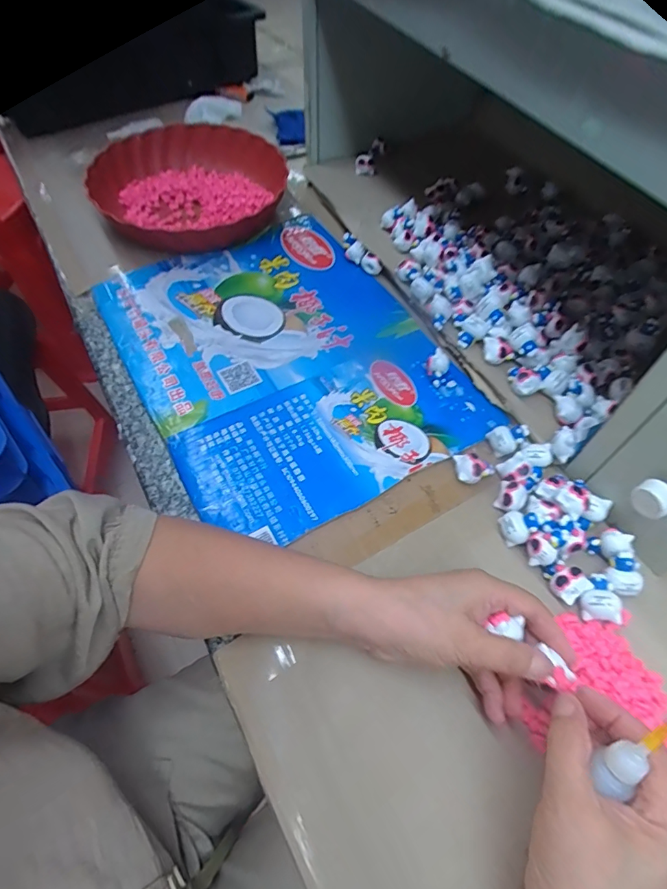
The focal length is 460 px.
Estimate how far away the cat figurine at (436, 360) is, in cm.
45.9
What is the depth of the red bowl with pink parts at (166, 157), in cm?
60.7
